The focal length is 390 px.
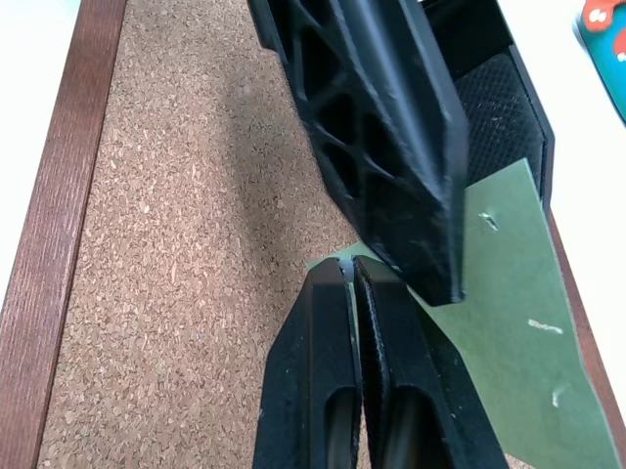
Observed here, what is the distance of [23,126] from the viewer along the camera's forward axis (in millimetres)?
151

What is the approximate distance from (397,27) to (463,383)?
6.3cm

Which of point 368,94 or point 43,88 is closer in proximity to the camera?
point 368,94

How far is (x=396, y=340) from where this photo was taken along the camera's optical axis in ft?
0.21

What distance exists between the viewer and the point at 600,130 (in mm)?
366

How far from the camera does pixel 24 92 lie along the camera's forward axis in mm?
157

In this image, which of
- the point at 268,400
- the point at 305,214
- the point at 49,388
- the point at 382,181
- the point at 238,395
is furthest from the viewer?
the point at 305,214

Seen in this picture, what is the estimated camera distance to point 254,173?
18.0 cm

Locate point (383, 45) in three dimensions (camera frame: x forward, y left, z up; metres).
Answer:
(0.069, -0.014, 0.035)

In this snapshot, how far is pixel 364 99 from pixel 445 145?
0.02m

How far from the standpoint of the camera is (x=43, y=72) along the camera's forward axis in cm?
16.2

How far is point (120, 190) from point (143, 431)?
9.0cm

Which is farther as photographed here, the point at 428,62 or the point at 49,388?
the point at 49,388

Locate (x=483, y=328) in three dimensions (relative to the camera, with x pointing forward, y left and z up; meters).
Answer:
(0.087, -0.040, -0.022)

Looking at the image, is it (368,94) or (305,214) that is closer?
(368,94)

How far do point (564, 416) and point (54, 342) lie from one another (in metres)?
0.14

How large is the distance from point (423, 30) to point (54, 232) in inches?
5.39

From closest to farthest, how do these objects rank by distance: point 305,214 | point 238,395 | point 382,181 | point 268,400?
point 268,400 < point 382,181 < point 238,395 < point 305,214

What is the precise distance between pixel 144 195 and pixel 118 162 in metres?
0.02

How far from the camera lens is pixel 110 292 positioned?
0.451 feet

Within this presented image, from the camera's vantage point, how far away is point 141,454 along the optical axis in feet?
0.40

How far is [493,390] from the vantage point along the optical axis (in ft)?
0.29

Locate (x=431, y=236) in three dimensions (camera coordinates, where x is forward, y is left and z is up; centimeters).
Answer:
(7.6, -2.5, 0.0)
